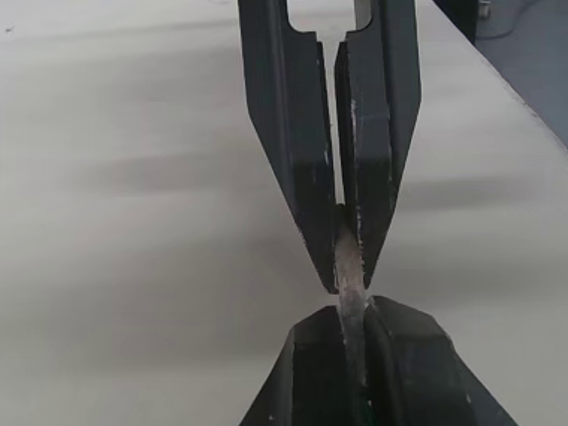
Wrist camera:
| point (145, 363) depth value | 12.3 centimetres. |
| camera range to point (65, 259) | 15.3 centimetres. |
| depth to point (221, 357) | 12.2 centimetres. |
